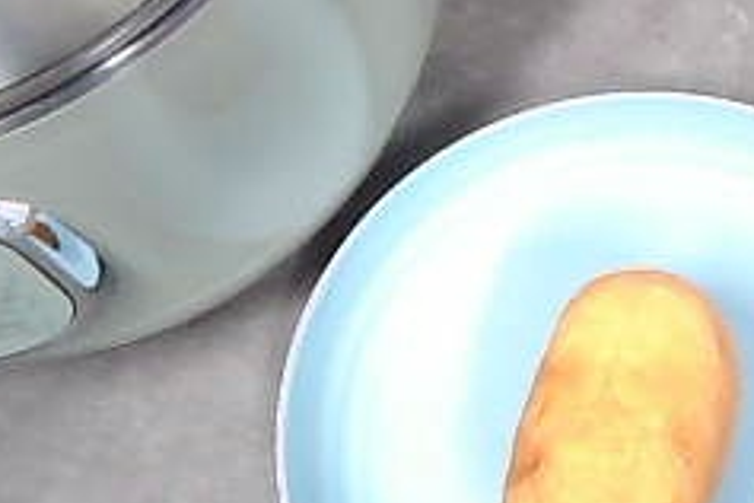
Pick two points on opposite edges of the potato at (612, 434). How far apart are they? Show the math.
Real size: about 5.3 cm
Edge pixels: (526, 406), (722, 471)
Apparent size = sqrt((722 - 526)^2 + (471 - 406)^2) = 206 px
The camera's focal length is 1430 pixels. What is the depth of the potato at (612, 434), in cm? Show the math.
Depth = focal length * real size / apparent size = 1430 * 5.3 / 206 = 36.8 cm
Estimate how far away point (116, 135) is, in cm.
33.2
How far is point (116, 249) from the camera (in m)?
0.36
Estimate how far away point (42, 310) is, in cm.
36.0
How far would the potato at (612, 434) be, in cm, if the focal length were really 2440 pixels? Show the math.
Depth = focal length * real size / apparent size = 2440 * 5.3 / 206 = 62.8 cm
